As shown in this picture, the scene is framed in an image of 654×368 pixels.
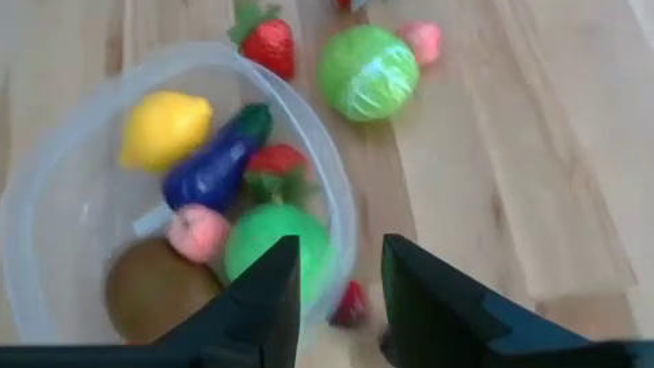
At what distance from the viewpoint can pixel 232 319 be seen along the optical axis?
0.064m

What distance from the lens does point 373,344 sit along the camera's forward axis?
0.214 metres

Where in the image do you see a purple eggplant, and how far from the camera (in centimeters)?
[212,166], 21.9 centimeters

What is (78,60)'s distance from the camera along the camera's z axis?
31.0cm

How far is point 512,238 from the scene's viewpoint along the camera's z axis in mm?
215

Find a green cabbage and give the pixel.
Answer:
(368,72)

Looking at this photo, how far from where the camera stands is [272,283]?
0.077 metres

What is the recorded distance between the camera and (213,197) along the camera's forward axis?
0.218 meters

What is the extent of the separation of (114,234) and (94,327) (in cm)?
5.5

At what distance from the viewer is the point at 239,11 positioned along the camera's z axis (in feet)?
0.954

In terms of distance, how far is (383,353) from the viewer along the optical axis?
8.11 inches

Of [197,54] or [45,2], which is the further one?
[45,2]

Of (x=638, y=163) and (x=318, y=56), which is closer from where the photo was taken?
(x=638, y=163)

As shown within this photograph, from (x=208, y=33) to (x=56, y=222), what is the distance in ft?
0.520

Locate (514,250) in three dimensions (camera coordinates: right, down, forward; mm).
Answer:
(88, 31, 213)

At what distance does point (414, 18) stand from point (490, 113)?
74 millimetres

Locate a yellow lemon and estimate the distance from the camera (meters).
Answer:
(166,126), 0.229 meters

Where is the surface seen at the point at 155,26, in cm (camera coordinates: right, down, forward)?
(-12.2, -11.2, 30.3)

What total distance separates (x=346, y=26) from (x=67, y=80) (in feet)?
0.672

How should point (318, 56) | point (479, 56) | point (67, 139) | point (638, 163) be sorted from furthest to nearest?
point (67, 139)
point (318, 56)
point (479, 56)
point (638, 163)

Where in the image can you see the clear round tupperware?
[38, 204]
